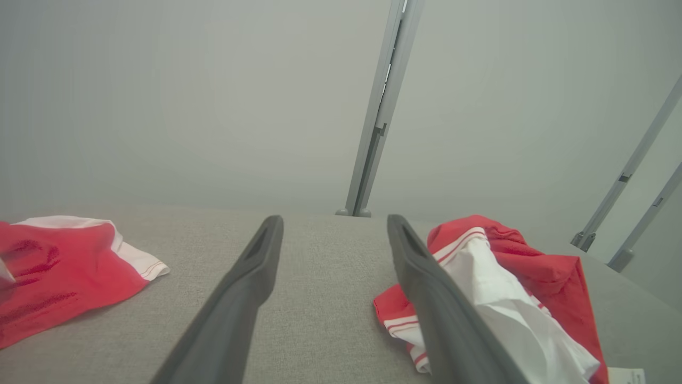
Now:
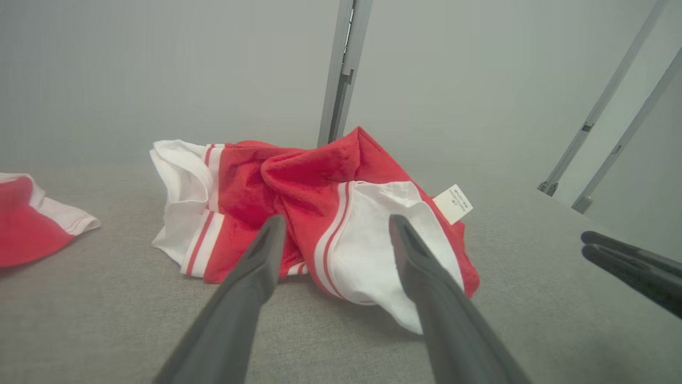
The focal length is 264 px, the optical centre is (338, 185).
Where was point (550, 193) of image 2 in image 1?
[585, 247]
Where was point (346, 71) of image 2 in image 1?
[379, 125]
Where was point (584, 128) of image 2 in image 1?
[621, 178]
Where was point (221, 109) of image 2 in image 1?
[264, 156]
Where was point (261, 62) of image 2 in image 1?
[303, 116]
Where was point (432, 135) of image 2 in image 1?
[462, 183]
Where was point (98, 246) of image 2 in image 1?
[167, 291]
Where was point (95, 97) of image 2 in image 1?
[158, 143]
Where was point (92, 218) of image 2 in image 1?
[164, 266]
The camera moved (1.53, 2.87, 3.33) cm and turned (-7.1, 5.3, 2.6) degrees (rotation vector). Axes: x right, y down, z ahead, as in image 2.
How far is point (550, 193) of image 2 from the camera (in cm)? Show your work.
Same point in image 1: (585, 247)
Lens distortion: too large to triangulate
Depth by eye ≈ 105.8 cm
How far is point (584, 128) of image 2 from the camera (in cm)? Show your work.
Same point in image 1: (621, 178)
Lens distortion: too large to triangulate
Depth by eye ≈ 93.5 cm
